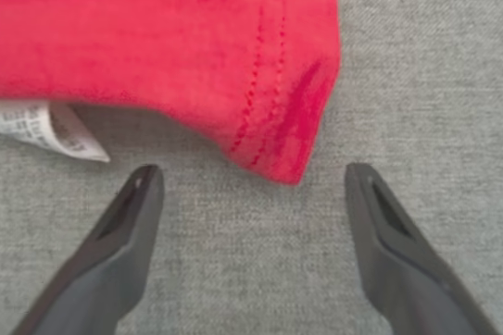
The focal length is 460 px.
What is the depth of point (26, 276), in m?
0.110
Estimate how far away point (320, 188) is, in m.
0.110
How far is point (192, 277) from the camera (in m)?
0.108
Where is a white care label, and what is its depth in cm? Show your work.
Pixel: (40, 122)
Edge pixels: (37, 145), (51, 102)
Size in the image = √((51 − 37)² + (145 − 102)²) = 45 px
Actual size ≈ 1.0 cm
Depth = focal length × actual size / size in the image = 460 × 1.0 / 45 = 10.2 cm
